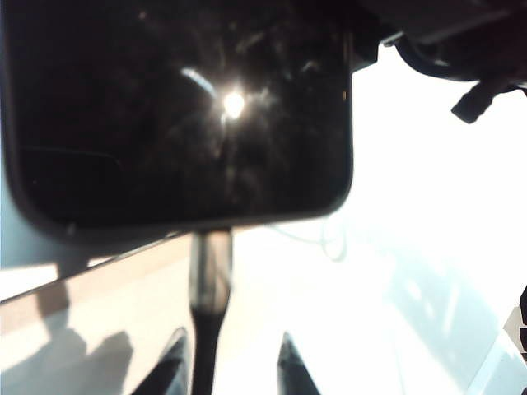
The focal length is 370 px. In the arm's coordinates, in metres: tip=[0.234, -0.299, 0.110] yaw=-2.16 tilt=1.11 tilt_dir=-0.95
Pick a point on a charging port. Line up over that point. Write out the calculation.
Charging port: pixel (211, 225)
Spot straight below the gripper: (131, 365)
Offset right in the picture ≈ -0.019 m, ignoring height (the point only appears right of the landing spot because of the viewpoint)
Offset up in the picture ≈ 0.022 m
Picture right, in the arm's axes = (cos(yaw), sin(yaw)) = (cos(-2.16), sin(-2.16)) = (-0.556, -0.831)
Picture up, in the arm's axes = (-sin(yaw), cos(yaw)) = (0.831, -0.556)
Move = offset right · picture right + offset up · picture up = -0.019 · (-0.556, -0.831) + 0.022 · (0.831, -0.556) = (0.029, 0.004) m
Goal = tip + move = (0.234, -0.299) + (0.029, 0.004) = (0.263, -0.295) m
Length of the move = √(0.029² + 0.004²) = 0.029 m
Lined up to begin with (within 0.02 m)? 0.029 ≥ 0.02, so no
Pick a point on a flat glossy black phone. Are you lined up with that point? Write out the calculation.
Flat glossy black phone: pixel (182, 107)
Spot straight below the gripper: (131, 365)
Offset right in the picture ≈ -0.032 m, ignoring height (the point only appears right of the landing spot because of the viewpoint)
Offset up in the picture ≈ 0.041 m
Picture right, in the arm's axes = (cos(yaw), sin(yaw)) = (cos(-2.16), sin(-2.16)) = (-0.556, -0.831)
Picture up, in the arm's axes = (-sin(yaw), cos(yaw)) = (0.831, -0.556)
Move = offset right · picture right + offset up · picture up = -0.032 · (-0.556, -0.831) + 0.041 · (0.831, -0.556) = (0.052, 0.004) m
Goal = tip + move = (0.234, -0.299) + (0.052, 0.004) = (0.286, -0.295) m
Length of the move = √(0.052² + 0.004²) = 0.052 m
Lined up (within 0.02 m)? 0.052 ≥ 0.02, so no
